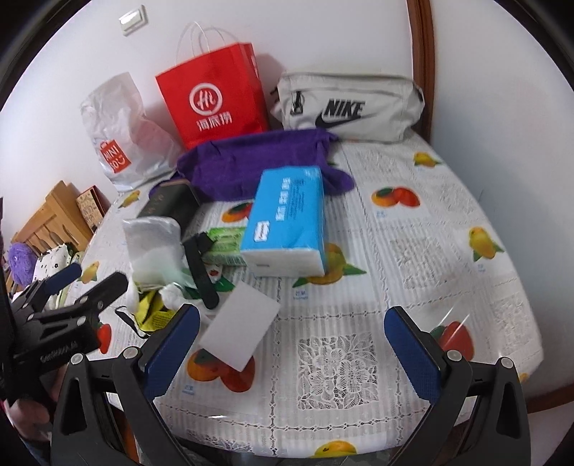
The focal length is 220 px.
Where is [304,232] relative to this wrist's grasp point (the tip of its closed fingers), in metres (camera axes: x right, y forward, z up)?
(0.012, 0.106, 0.049)

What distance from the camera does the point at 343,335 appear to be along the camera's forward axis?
212mm

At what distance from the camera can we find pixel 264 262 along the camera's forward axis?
249 millimetres

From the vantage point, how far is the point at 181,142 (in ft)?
1.781

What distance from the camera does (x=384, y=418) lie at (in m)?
0.148

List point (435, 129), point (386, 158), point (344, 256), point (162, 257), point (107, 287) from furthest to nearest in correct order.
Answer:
point (435, 129) → point (386, 158) → point (344, 256) → point (162, 257) → point (107, 287)

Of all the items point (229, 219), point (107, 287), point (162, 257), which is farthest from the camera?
point (229, 219)

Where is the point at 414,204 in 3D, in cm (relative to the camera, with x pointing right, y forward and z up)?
(19.7, 31.3, 6.4)

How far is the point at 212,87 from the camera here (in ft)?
1.298

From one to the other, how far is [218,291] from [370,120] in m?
0.460

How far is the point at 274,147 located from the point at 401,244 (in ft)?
1.209

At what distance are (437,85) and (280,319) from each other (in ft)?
2.424

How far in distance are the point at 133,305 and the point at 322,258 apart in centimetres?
24.2

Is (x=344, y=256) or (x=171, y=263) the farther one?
(x=344, y=256)

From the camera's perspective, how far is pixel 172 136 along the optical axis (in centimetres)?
50.2

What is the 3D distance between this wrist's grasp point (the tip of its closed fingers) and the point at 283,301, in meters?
0.122

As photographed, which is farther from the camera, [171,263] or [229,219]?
[229,219]

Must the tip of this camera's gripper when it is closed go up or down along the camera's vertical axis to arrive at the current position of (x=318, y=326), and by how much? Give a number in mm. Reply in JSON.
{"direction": "down", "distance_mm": 52}

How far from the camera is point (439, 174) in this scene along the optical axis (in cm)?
35.8

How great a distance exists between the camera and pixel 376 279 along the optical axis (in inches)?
9.69

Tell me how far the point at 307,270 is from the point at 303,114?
0.383m

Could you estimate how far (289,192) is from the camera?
27.7 centimetres

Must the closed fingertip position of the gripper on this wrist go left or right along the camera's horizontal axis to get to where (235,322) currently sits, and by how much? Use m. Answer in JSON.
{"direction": "left", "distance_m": 0.056}

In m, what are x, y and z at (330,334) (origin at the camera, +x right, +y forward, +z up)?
(0.041, 0.215, -0.095)

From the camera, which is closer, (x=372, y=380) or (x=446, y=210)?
(x=372, y=380)

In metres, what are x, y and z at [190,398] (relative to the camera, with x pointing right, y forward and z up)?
(-0.113, 0.182, -0.173)

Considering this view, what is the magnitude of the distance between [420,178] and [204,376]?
46.3 centimetres
